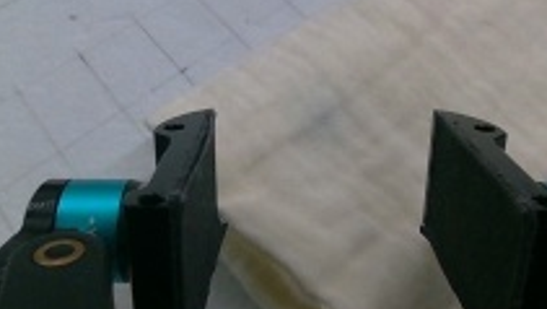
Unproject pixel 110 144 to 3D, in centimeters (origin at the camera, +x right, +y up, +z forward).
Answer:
(-4.3, 0.3, 14.8)

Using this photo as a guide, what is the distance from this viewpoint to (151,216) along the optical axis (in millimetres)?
73

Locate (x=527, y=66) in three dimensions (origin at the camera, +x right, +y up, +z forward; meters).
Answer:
(0.069, 0.024, 0.151)

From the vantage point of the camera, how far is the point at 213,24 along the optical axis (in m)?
0.166

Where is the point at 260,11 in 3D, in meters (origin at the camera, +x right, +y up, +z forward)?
(-0.004, 0.043, 0.168)

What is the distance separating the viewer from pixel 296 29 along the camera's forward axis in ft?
0.491

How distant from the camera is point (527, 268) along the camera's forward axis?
6.9cm

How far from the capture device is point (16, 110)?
15.2cm

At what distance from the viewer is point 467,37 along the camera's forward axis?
0.151 metres

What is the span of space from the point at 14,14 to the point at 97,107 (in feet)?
0.148

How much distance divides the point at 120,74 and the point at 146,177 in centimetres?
3.4

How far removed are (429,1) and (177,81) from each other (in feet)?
0.242

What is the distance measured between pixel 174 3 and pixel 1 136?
62 mm

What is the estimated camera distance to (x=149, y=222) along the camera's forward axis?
0.239ft

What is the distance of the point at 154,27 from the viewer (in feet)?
0.542

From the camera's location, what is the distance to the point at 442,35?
0.148m
